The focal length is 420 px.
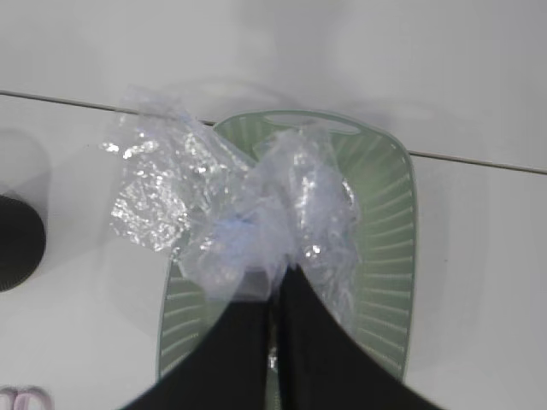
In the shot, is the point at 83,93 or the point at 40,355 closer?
the point at 40,355

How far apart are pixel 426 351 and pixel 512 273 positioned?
10.0 cm

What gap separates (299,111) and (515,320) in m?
0.253

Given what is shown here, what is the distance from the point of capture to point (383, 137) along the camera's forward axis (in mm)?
291

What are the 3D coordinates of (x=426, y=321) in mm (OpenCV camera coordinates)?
(127, 111, 353)

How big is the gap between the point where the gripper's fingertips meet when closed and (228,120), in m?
0.189

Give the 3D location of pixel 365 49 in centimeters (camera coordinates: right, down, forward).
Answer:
(8.6, -13.3, 40.2)

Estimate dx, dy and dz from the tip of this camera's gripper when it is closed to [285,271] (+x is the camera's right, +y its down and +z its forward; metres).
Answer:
(0.004, -0.004, -0.010)

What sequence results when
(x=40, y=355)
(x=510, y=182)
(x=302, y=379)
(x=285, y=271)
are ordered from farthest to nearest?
(x=510, y=182) → (x=40, y=355) → (x=285, y=271) → (x=302, y=379)

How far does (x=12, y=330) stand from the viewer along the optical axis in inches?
13.54

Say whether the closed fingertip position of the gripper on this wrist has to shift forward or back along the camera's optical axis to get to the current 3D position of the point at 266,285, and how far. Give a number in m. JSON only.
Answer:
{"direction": "back", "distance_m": 0.018}

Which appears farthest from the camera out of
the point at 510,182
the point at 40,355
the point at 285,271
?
the point at 510,182

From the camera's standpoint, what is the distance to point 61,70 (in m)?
0.393

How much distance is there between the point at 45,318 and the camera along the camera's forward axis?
34.7cm

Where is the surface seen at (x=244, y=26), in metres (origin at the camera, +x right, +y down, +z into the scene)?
(-0.030, -0.156, 0.405)

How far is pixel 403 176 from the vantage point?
0.296 m

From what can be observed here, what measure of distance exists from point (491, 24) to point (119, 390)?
467 millimetres

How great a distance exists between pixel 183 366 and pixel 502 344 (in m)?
0.359

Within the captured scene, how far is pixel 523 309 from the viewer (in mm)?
356

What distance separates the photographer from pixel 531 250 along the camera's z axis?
1.200 ft

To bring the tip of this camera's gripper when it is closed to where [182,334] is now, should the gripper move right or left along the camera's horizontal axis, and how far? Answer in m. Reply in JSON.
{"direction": "left", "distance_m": 0.064}

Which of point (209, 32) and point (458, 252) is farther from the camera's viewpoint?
point (209, 32)

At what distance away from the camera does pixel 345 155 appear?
329mm

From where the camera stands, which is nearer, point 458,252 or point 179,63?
point 458,252

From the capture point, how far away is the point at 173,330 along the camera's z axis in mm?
286

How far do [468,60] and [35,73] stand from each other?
0.406 m

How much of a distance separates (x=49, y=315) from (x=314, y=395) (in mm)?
351
